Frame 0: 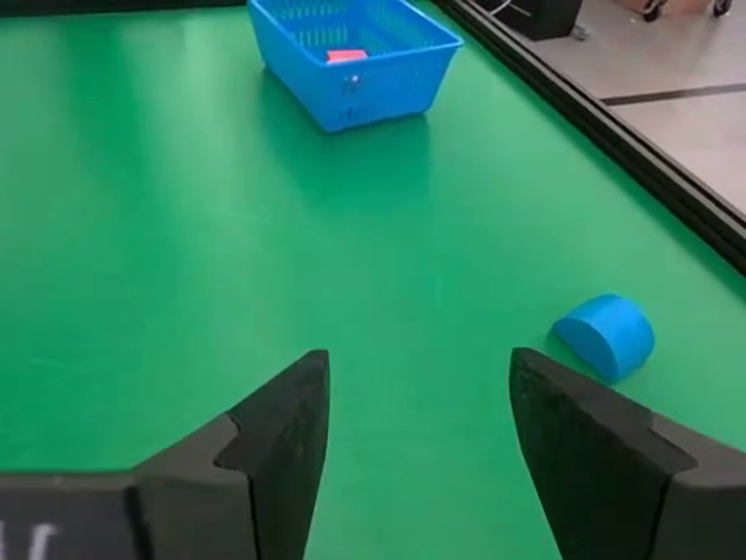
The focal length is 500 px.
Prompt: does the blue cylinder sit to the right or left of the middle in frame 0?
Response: Right.

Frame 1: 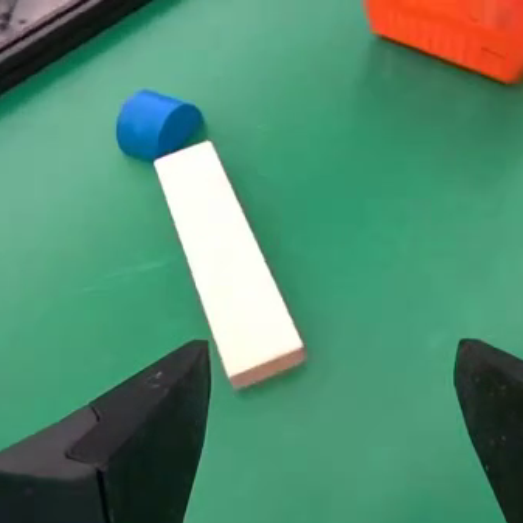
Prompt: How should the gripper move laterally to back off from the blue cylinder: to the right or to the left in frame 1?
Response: Right.

